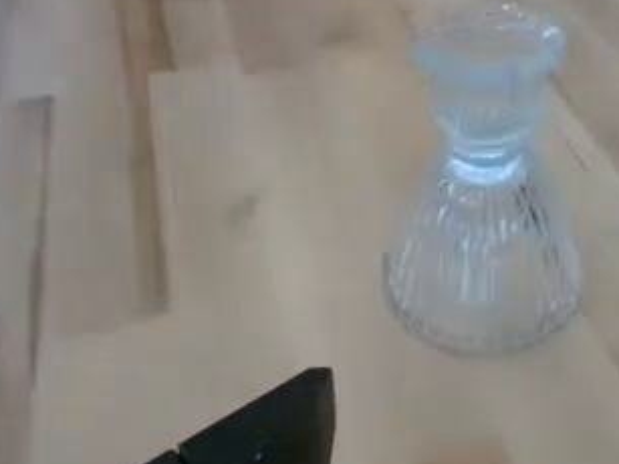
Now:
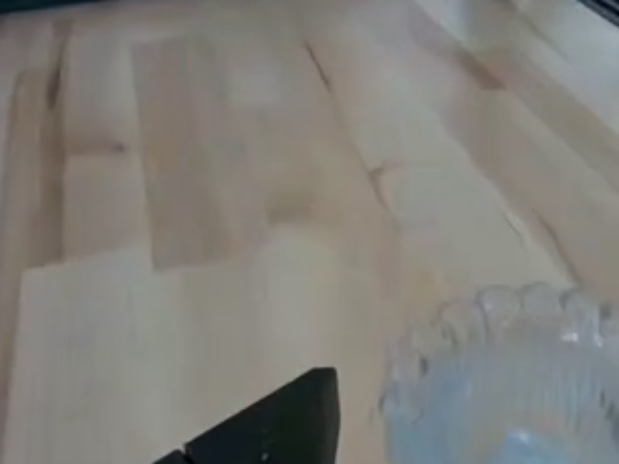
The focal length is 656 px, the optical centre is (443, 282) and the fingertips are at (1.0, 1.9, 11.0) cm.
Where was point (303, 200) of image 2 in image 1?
[349, 28]
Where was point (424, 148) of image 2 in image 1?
out of view
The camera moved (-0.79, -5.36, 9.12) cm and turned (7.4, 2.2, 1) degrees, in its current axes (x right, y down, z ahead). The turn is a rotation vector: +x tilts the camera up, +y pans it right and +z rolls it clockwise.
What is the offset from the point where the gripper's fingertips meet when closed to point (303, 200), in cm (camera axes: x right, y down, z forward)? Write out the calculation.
Same point in image 1: (349, 28)
Lens distortion: small
Corrected for the turn = (349, 28) rotated by (-7.4, -2.2, -1) degrees = (324, 122)
Parallax in y = 122 − 200 = -78 px
Pixels from centre = 122 − 282 = -160 px
Depth = (focal length × move down − pixels from centre × move ahead) / parallax = (656 × (-5.36) − (-160) × 9.12) / (-78) = (-3516.16 − (-1459.2)) / (-78) = -2056.96 / (-78) = 26.4 cm
Right of the camera = (x − centre x) × depth / focal length = (303 − 443) × 26.4 / 656 = -5.6 cm
Down from the camera = (y − centre y) × depth / focal length = (200 − 282) × 26.4 / 656 = -3.3 cm
Offset = (right, down, depth) − fingertips = (-5.6, -3.3, 26.4) − (1.0, 1.9, 11.0) = (-6.6, -5.2, 15.4) cm
Between the fingers? no
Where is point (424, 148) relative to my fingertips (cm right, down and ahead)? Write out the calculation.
Same point in image 1: out of view, so can't triangulate
Depth ≈ 29.2 cm
Right of the camera = (x − centre x) × depth / focal length = (424 − 443) × 29.2 / 656 = -0.8 cm
Down from the camera = (y − centre y) × depth / focal length = (148 − 282) × 29.2 / 656 = -6.0 cm
Offset = (right, down, depth) − fingertips = (-0.8, -6.0, 29.2) − (1.0, 1.9, 11.0) = (-1.8, -7.9, 18.2) cm
Between the fingers? no
